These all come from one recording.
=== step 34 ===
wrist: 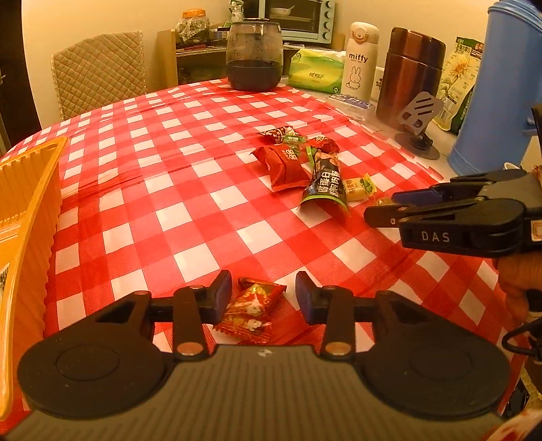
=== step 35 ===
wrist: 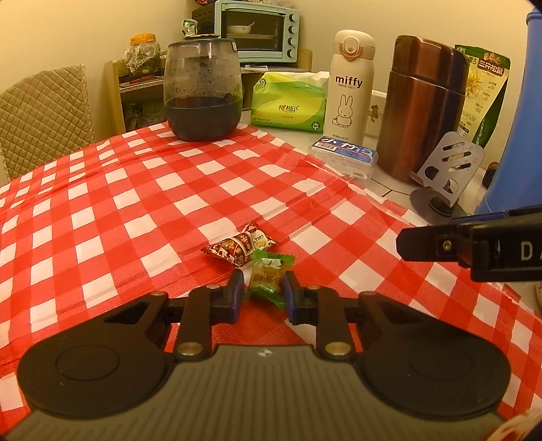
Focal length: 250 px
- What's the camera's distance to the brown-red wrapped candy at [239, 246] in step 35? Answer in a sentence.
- From where the picture was taken, the brown-red wrapped candy at [239, 246] in step 35 is about 18.0 cm away.
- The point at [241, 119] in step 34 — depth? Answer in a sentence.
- Seen from the camera, the point at [241, 119] in step 34 lies at a depth of 38.0 cm.
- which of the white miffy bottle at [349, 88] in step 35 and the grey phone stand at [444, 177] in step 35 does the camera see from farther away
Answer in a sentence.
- Given the white miffy bottle at [349, 88] in step 35 and the grey phone stand at [444, 177] in step 35, the farther one from the lens is the white miffy bottle.
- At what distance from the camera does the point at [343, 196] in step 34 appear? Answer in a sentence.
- From where the picture was taken, the point at [343, 196] in step 34 is about 22.0 cm away.
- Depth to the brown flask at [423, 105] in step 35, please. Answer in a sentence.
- The brown flask at [423, 105] in step 35 has a depth from the camera of 24.8 cm.
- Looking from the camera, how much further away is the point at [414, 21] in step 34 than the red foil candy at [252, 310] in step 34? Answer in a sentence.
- The distance from the camera to the point at [414, 21] in step 34 exceeds that to the red foil candy at [252, 310] in step 34 by 55.8 cm.
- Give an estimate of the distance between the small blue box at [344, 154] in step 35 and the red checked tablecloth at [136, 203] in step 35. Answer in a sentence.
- The segment joining the small blue box at [344, 154] in step 35 and the red checked tablecloth at [136, 203] in step 35 has a length of 24.1 cm.
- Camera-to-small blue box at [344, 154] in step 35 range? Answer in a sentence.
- The small blue box at [344, 154] in step 35 sits 28.6 cm from the camera.
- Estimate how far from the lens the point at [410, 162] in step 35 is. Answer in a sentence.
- Measured from the camera, the point at [410, 162] in step 35 is 29.2 cm away.
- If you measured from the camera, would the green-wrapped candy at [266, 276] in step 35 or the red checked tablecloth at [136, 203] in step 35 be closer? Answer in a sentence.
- Between the green-wrapped candy at [266, 276] in step 35 and the red checked tablecloth at [136, 203] in step 35, the one more in the foreground is the green-wrapped candy.
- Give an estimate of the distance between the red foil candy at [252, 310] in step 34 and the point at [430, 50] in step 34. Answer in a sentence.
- The real-world distance between the red foil candy at [252, 310] in step 34 and the point at [430, 50] in step 34 is approximately 47.9 cm.
